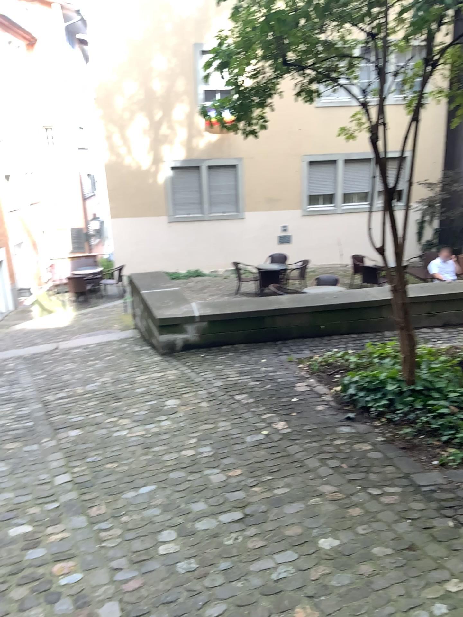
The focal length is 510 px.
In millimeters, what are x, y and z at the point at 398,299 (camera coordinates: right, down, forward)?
(1232, -21, 3787)

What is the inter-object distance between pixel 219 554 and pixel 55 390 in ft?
8.82

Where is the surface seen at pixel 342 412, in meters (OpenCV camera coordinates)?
(0.78, 0.77, 3.61)

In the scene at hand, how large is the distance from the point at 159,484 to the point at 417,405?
1798mm

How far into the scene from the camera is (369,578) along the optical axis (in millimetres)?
2021

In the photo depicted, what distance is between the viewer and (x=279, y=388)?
4133mm

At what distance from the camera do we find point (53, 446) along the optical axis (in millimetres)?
3316

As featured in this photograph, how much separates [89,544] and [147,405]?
1.65 meters

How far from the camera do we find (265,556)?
2.17m

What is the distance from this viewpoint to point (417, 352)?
4.30 m

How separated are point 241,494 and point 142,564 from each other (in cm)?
65

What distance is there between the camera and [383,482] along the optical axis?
2711 mm

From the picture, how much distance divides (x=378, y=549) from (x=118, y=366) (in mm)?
3305

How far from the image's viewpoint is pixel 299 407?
12.3ft

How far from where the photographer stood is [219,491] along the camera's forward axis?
2.68m

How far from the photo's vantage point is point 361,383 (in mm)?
3873

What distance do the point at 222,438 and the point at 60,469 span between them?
99 cm

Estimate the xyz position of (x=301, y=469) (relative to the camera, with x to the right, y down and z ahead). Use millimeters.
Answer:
(396, 939, 2871)
